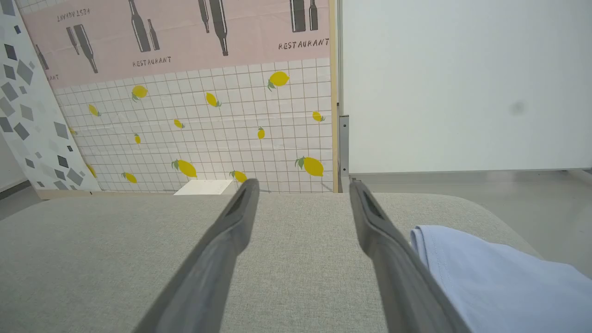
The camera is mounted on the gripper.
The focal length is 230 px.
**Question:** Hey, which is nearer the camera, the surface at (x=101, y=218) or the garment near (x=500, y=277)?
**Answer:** the garment near (x=500, y=277)

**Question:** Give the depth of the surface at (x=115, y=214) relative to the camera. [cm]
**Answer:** 45.3 centimeters

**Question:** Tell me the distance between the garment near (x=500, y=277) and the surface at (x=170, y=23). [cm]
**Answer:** 106.2 centimeters

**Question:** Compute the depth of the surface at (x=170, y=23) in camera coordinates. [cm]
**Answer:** 79.3 centimeters

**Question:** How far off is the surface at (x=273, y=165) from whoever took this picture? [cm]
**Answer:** 97.7 centimeters

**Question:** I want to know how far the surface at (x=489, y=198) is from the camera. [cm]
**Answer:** 103.5 centimeters

